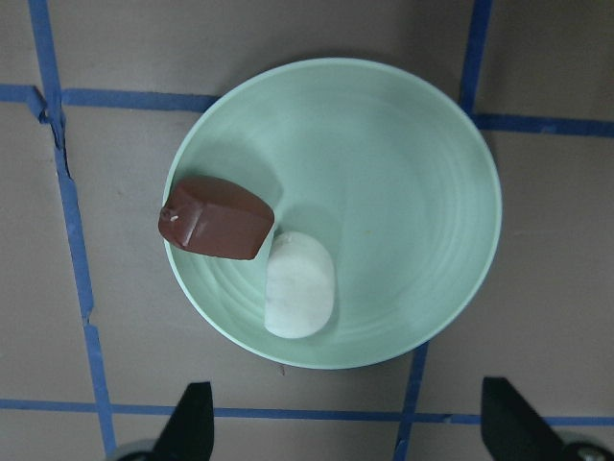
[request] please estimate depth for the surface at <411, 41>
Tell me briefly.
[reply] Its depth is about 25 cm.
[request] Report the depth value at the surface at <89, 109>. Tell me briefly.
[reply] Somewhere near 26 cm.
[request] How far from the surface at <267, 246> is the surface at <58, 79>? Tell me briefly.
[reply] They're about 15 cm apart.
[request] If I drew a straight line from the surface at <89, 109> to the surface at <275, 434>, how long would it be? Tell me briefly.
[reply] I'd say 28 cm.
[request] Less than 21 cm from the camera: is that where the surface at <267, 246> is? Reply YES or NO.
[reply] NO
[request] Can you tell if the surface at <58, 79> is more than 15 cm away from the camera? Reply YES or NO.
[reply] YES
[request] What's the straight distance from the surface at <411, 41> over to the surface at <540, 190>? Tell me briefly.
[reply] approx 13 cm
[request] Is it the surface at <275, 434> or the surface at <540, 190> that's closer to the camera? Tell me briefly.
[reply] That would be the surface at <540, 190>.
